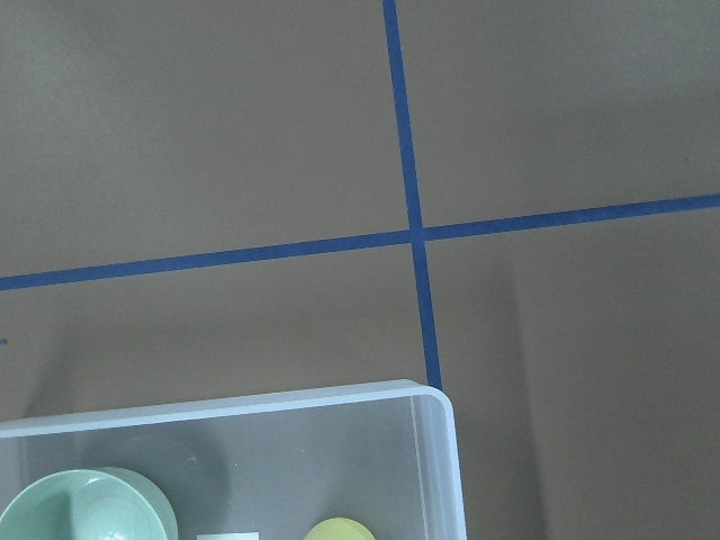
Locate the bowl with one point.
(79,512)
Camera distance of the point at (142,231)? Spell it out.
Sixteen inches
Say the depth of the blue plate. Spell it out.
Not in view
